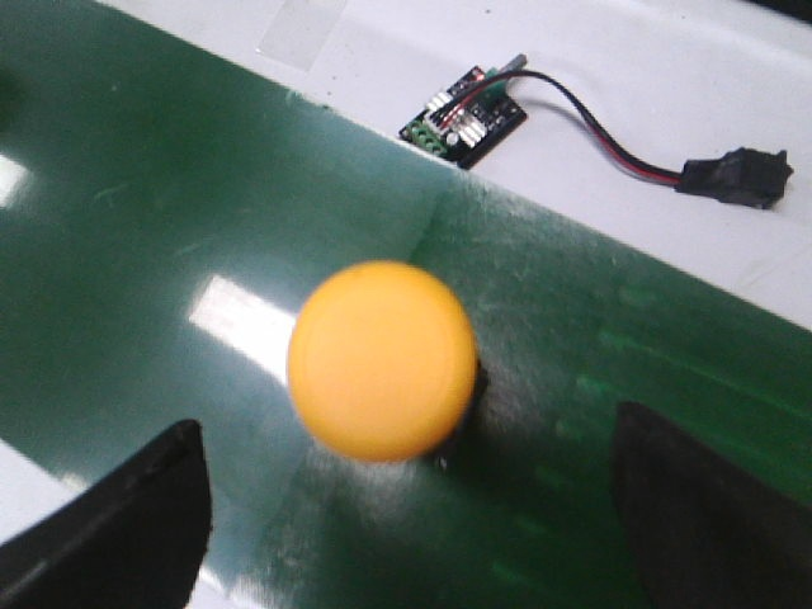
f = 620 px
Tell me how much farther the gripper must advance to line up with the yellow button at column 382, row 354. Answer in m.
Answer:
About 0.010 meters.
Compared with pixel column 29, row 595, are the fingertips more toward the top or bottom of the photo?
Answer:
Top.
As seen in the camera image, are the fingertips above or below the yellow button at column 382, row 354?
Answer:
Below.
